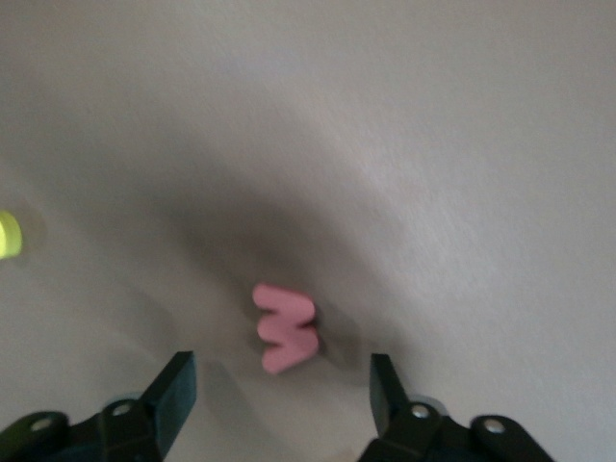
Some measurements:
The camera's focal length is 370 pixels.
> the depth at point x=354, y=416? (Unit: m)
0.161m
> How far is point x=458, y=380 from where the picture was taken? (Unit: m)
0.159m
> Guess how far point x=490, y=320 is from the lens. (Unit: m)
0.157m
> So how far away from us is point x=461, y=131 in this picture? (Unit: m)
0.151m
